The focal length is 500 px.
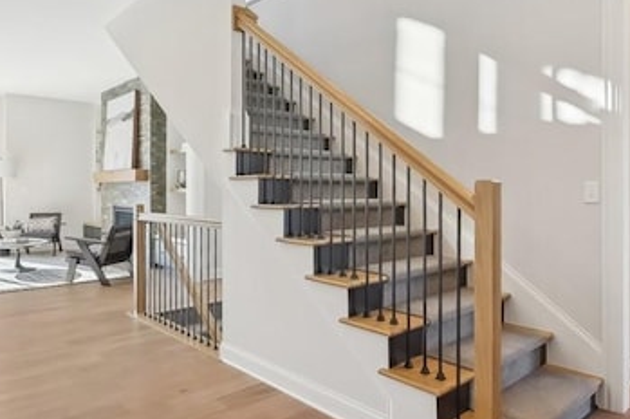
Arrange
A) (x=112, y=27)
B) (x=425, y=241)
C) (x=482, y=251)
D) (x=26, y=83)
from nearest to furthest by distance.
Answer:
(x=482, y=251)
(x=425, y=241)
(x=112, y=27)
(x=26, y=83)

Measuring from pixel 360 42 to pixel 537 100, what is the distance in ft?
5.17

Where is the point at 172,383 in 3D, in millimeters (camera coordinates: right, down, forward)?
(-866, 1044, 2994)

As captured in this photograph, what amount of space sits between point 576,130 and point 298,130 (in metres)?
1.86

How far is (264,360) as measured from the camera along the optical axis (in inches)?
120

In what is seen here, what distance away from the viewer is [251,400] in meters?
2.79

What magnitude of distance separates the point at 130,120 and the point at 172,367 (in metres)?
5.30

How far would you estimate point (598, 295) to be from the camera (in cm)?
274

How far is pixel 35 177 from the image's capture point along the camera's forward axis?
8.77 m

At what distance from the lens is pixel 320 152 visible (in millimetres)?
3657

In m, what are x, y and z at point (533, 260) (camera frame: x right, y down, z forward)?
(1.27, 0.29, 2.99)

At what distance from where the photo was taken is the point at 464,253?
3.38 m

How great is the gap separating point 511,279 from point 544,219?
0.42 metres

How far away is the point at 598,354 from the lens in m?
2.75

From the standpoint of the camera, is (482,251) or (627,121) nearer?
(482,251)

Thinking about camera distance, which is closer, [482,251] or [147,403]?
[482,251]

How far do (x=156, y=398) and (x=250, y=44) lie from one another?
2245mm

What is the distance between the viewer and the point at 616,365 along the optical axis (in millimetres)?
2678

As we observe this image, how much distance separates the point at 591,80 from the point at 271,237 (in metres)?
1.93

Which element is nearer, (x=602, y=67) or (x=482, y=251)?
(x=482, y=251)

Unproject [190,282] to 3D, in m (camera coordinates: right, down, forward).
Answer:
(-1.07, 0.62, 4.22)

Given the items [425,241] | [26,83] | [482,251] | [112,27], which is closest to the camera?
[482,251]

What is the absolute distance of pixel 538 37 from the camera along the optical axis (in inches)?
114
